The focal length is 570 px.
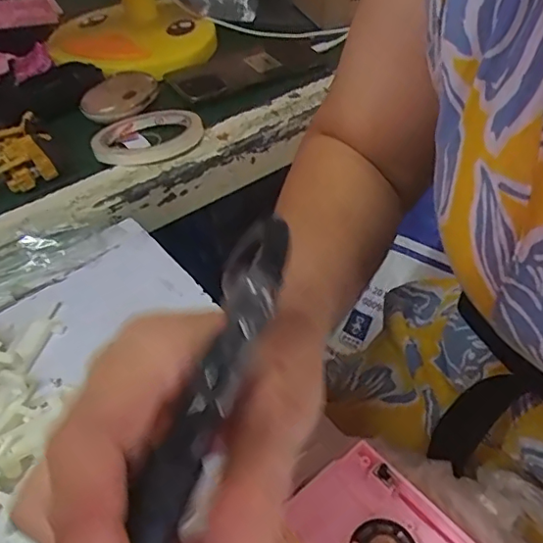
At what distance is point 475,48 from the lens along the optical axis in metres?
0.23

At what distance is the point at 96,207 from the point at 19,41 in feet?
1.54

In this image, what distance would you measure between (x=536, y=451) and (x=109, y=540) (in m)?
0.24

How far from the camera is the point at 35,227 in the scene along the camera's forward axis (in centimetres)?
42.7

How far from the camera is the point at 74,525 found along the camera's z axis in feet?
0.43

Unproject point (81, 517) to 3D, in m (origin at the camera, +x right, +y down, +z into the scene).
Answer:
(-0.044, 0.057, 0.132)

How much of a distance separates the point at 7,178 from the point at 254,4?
57.2cm

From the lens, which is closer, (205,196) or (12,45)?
(205,196)

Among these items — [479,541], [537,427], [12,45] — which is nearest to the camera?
[479,541]

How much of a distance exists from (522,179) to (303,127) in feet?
1.13

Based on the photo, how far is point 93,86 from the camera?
1.883 ft

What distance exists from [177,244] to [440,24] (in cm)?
32.3

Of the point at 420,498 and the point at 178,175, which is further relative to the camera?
the point at 178,175

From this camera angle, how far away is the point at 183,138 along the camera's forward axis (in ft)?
1.63

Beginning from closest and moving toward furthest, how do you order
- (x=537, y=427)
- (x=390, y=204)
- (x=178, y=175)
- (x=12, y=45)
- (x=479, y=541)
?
1. (x=479, y=541)
2. (x=537, y=427)
3. (x=390, y=204)
4. (x=178, y=175)
5. (x=12, y=45)

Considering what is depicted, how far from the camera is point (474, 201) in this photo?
0.24 meters

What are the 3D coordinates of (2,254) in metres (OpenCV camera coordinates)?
(-0.196, -0.013, 0.412)

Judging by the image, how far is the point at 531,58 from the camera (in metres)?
0.21

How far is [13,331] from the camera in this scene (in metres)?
0.37

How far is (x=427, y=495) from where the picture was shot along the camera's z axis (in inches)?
9.76

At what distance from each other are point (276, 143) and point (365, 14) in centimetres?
21.1

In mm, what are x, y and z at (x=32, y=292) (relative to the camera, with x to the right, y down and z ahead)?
(-169, 15, 401)

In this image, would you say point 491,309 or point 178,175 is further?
point 178,175
